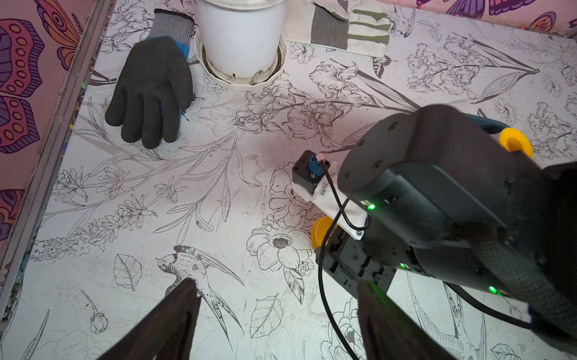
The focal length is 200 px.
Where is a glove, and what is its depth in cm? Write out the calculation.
Position in the image: (150, 93)
Endpoints: (124, 65), (193, 93)
Span in the image = sqrt((193 - 124)^2 + (93 - 65)^2) = 74 px
Real span: about 11.4 cm
Distance = focal length * real span / span in the image = 200 * 11.4 / 74 = 30.8 cm
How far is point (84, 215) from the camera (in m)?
0.285
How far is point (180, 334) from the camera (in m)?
0.082
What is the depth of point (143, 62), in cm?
32.4
